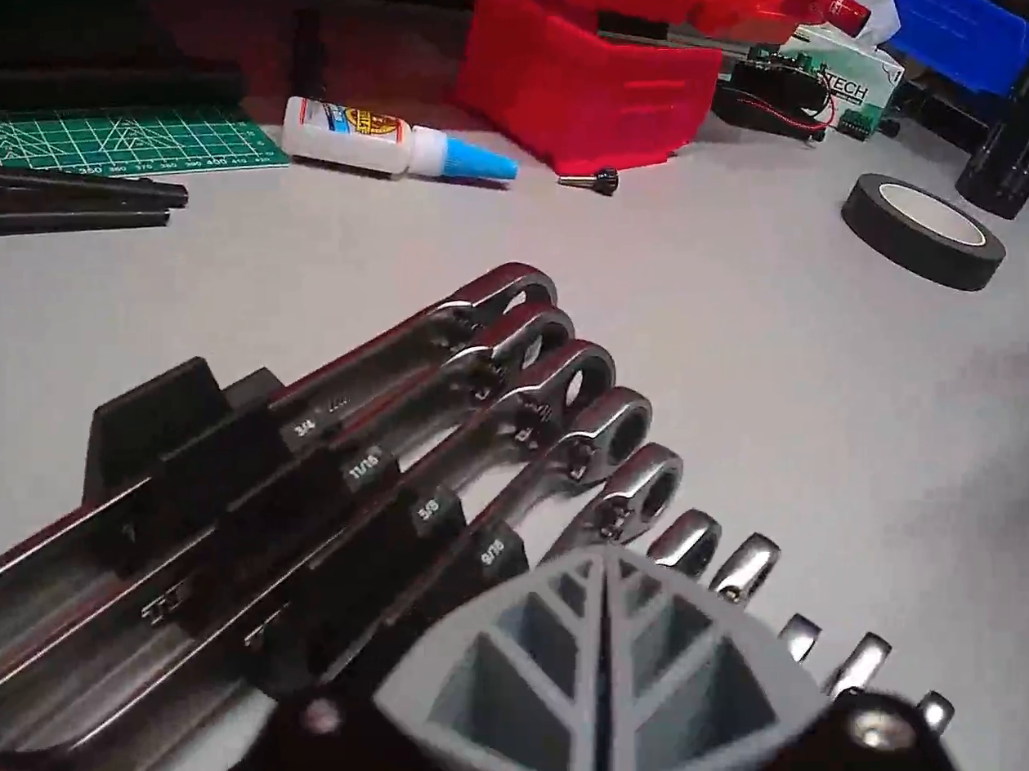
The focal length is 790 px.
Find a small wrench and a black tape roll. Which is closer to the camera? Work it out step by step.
Small wrench: pixel (610, 424), depth ≈ 23.2 cm
Black tape roll: pixel (915, 227), depth ≈ 49.3 cm
Depths: 23.2 < 49.3
Answer: small wrench
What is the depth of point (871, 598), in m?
0.243
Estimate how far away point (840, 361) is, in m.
0.367
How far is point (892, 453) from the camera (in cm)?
31.6
